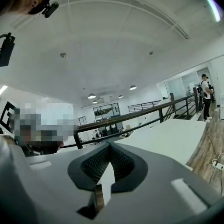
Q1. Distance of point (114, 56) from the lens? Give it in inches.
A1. Looks like 102.7 in.

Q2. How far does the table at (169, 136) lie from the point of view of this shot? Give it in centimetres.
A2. It's about 52.0 cm away.

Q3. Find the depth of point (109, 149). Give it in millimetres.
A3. The depth is 99 mm.

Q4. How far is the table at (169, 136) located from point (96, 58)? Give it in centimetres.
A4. Around 356.1 cm, point to point.

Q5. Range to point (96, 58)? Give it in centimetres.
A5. The depth is 246.7 cm.

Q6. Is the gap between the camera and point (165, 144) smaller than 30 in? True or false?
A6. True

